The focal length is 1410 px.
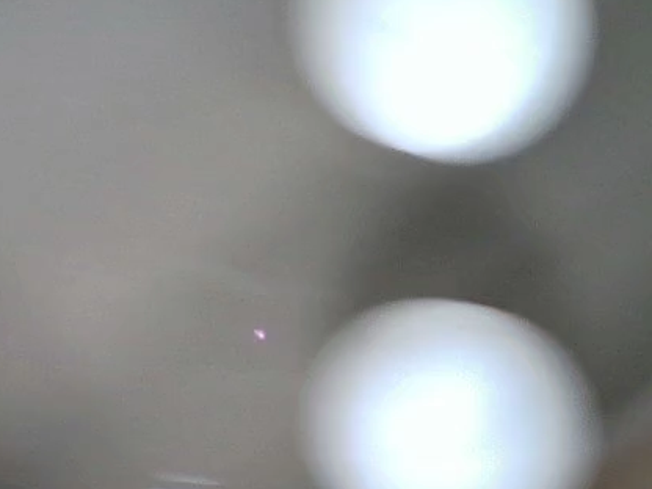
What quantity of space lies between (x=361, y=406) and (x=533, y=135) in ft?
0.200

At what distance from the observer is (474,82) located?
208 mm

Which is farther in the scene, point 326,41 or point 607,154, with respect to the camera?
point 607,154

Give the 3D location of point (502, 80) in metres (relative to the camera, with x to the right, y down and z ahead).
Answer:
(0.025, -0.023, 0.209)

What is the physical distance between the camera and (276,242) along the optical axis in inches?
9.42

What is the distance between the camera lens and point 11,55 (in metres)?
0.232

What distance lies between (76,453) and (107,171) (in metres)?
0.048

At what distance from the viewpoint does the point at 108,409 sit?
236 mm

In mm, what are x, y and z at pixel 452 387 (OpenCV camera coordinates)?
(18, 21, 207)

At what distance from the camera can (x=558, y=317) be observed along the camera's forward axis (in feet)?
0.806

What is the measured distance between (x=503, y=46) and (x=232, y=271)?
0.060 meters

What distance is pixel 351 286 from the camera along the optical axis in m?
0.241

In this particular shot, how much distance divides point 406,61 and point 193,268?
0.179 ft

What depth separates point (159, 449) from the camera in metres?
0.237

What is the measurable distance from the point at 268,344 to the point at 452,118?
53 mm

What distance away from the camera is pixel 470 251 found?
244 mm

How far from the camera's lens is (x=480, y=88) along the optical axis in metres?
0.208

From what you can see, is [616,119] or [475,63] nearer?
[475,63]

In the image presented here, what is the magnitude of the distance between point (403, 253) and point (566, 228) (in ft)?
0.091

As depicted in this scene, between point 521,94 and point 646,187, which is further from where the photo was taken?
point 646,187

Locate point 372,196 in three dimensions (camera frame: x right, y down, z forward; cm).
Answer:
(0.8, -0.8, 24.1)
